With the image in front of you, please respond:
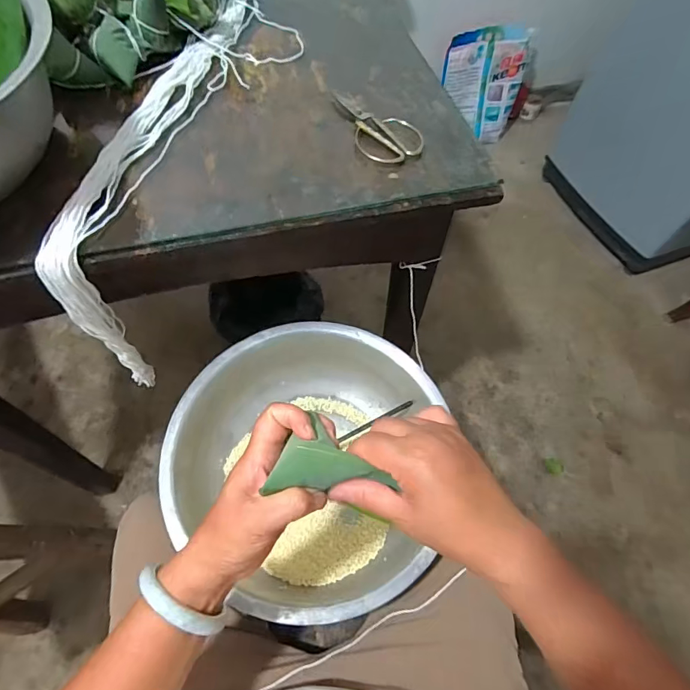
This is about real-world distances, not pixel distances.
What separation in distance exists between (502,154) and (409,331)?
1.404m

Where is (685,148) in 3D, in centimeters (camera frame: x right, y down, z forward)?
(96.4, -55.5, 122.2)

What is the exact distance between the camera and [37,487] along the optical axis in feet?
3.426

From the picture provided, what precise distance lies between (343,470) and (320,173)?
33.0cm

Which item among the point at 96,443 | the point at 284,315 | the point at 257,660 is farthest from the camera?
the point at 96,443

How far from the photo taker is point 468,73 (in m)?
1.523

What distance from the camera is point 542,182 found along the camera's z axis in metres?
1.622

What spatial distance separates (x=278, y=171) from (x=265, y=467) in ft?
1.078

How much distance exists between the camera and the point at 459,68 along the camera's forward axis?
150.5 cm

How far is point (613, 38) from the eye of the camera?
1312 millimetres

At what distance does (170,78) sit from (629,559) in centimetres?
131.6

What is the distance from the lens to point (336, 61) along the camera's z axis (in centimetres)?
58.2

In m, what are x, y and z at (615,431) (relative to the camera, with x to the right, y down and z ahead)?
(0.755, 0.242, 1.205)

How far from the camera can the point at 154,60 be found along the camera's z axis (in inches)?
21.35

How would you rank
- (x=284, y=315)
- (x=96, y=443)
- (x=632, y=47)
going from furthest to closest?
1. (x=632, y=47)
2. (x=96, y=443)
3. (x=284, y=315)

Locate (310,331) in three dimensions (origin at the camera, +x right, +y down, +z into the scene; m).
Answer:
(-0.049, -0.019, 0.614)

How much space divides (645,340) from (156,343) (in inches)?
57.77

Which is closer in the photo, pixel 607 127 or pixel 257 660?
pixel 257 660

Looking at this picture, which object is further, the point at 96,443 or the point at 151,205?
the point at 96,443

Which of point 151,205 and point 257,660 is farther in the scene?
point 257,660

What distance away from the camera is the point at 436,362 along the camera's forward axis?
1.299 m

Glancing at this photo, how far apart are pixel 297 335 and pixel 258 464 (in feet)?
1.022

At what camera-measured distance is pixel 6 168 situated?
1.337 ft
